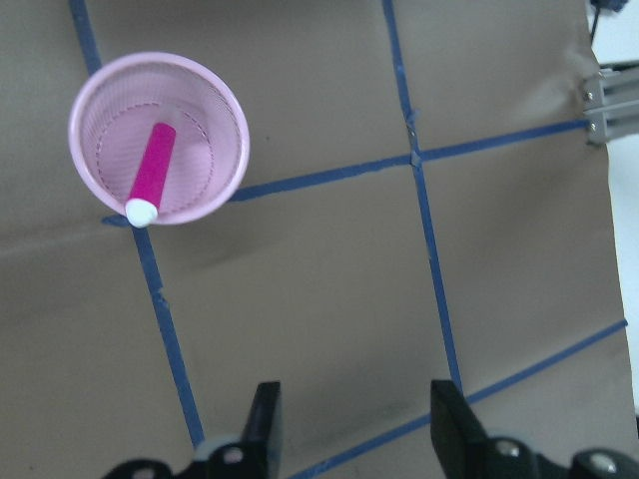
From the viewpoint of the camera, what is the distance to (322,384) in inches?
15.58

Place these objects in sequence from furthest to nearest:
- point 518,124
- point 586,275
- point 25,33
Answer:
point 586,275
point 518,124
point 25,33

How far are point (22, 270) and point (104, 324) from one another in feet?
0.209

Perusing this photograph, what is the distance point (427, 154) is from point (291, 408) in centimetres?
25.2

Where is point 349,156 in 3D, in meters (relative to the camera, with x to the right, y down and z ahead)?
(0.024, -0.070, 0.392)

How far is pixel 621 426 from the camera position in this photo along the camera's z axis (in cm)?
54.1

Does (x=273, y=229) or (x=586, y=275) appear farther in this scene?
(x=586, y=275)

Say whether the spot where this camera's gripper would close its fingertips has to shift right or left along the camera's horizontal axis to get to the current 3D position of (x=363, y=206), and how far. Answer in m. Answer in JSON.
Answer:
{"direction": "right", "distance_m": 0.025}

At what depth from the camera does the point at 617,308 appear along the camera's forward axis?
525mm

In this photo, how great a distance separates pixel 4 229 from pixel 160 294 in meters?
0.108

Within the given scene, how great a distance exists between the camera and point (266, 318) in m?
0.373

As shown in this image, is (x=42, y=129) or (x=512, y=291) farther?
(x=512, y=291)

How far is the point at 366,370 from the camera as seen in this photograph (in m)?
0.411

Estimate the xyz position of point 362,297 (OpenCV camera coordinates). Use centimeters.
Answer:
(3.6, 5.1, 40.5)

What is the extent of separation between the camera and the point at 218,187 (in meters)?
0.278

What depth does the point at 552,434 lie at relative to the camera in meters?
0.500

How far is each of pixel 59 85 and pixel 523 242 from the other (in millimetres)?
425

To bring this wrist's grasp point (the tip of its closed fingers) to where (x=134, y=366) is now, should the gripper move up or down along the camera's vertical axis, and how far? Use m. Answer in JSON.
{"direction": "down", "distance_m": 0.035}

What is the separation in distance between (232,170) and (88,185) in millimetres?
75

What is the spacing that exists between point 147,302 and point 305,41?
23.6 cm

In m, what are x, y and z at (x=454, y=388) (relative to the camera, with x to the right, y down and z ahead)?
(0.042, 0.047, 0.148)

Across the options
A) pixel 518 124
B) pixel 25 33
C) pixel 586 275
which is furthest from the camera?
pixel 586 275

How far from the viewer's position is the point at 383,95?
40.1 centimetres

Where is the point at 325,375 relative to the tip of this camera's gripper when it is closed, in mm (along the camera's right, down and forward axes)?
(-8, 59, 236)

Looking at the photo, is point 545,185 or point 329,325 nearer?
point 329,325

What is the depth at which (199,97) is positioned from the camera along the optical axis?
11.24 inches

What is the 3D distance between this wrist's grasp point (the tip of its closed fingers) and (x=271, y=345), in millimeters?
224
